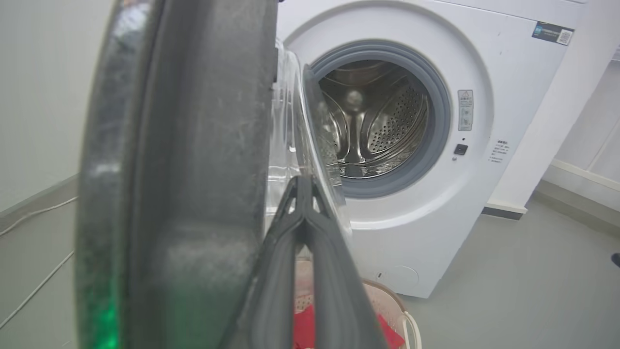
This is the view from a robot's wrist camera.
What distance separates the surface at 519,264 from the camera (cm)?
89.8 cm
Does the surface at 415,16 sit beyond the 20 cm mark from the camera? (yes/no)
Yes
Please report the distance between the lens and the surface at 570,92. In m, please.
0.905 m
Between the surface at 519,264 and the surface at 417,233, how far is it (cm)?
68.3 cm
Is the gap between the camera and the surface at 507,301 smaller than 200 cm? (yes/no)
Yes
